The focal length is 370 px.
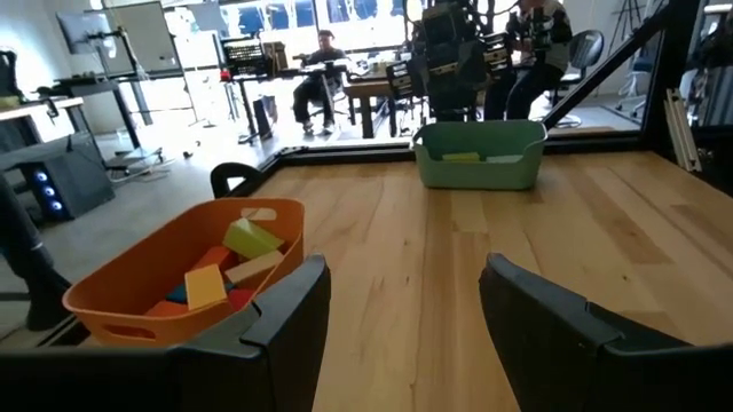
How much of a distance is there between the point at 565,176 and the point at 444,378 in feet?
1.152

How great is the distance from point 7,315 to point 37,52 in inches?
101.62

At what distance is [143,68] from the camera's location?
9.488 ft

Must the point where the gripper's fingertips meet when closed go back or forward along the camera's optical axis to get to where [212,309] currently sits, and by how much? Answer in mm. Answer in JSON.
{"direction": "forward", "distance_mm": 158}

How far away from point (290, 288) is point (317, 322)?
0.038ft

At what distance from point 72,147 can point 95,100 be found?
32.21 inches

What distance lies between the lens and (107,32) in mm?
2767

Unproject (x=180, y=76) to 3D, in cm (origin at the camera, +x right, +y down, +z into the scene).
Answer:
(-149.5, -105.4, 290.3)

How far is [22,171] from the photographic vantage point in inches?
95.09

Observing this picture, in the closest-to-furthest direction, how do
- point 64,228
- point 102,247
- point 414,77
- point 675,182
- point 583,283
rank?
1. point 583,283
2. point 675,182
3. point 414,77
4. point 102,247
5. point 64,228

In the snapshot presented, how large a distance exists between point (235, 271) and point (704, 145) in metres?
0.679

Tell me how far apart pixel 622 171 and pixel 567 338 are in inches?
20.50

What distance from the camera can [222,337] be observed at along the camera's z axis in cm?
6.0

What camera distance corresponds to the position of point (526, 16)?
520 mm

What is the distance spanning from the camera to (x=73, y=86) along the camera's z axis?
2780mm

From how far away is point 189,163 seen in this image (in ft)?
10.481

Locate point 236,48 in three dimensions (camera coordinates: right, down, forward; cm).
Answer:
(-105.3, -127.1, 290.9)

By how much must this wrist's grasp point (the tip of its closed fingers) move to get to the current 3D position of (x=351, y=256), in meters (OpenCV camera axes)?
(-0.030, 0.031, 0.284)

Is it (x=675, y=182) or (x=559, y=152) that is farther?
(x=559, y=152)

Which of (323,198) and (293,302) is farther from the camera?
(323,198)

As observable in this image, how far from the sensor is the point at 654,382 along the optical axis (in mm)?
48

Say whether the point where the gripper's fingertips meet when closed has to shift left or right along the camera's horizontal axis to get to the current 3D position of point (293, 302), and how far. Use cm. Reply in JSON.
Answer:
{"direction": "left", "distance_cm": 2.5}

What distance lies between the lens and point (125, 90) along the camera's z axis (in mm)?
3168

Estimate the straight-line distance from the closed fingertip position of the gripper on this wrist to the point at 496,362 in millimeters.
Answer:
193

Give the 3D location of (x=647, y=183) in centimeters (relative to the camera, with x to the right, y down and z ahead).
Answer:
(33.9, -3.2, 44.8)

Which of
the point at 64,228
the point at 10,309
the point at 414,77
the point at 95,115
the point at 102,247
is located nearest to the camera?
the point at 414,77

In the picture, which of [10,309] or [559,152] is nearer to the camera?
[559,152]
